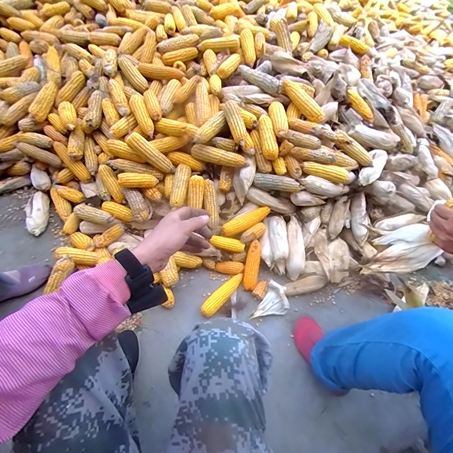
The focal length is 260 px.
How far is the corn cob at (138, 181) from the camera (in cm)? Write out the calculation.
Endpoints: (117, 180), (159, 181)
Physical size ≈ 13.7 cm
Apparent size = √((159 - 117)² + (181 - 180)²) = 42 px
Distance from the camera = focal length × physical size / apparent size = 260 × 13.7 / 42 = 84.8 cm
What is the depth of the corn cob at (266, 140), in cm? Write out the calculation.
Endpoints: (262, 114), (272, 160)
Physical size ≈ 15.6 cm
Apparent size = √((272 - 262)² + (160 - 114)²) = 47 px
Distance from the camera = focal length × physical size / apparent size = 260 × 15.6 / 47 = 86.3 cm
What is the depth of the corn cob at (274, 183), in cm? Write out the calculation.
Endpoints: (253, 181), (301, 186)
Physical size ≈ 16.1 cm
Apparent size = √((301 - 253)² + (186 - 181)²) = 48 px
Distance from the camera = focal length × physical size / apparent size = 260 × 16.1 / 48 = 87.2 cm
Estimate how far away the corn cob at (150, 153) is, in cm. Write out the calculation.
Endpoints: (128, 135), (173, 173)
Physical size ≈ 19.1 cm
Apparent size = √((173 - 128)² + (173 - 135)²) = 59 px
Distance from the camera = focal length × physical size / apparent size = 260 × 19.1 / 59 = 84.2 cm
